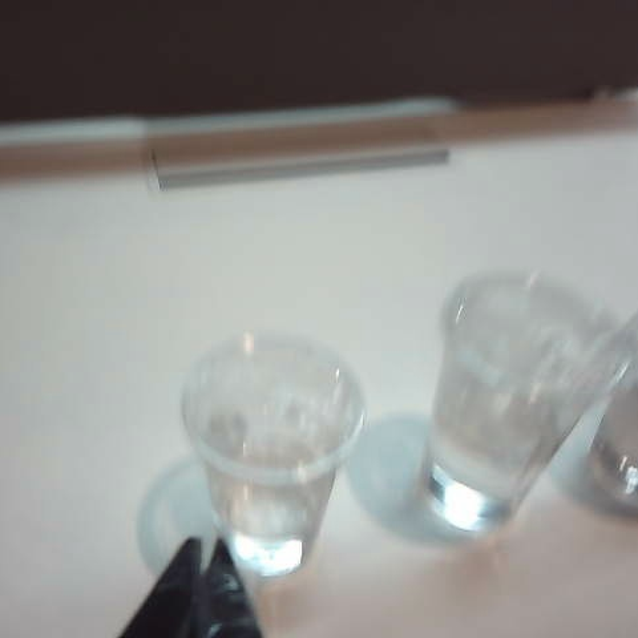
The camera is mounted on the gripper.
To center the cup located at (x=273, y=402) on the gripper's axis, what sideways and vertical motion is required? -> 1.2 cm right / 11.1 cm down.
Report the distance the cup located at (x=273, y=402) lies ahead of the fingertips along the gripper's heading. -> 19.0 cm.
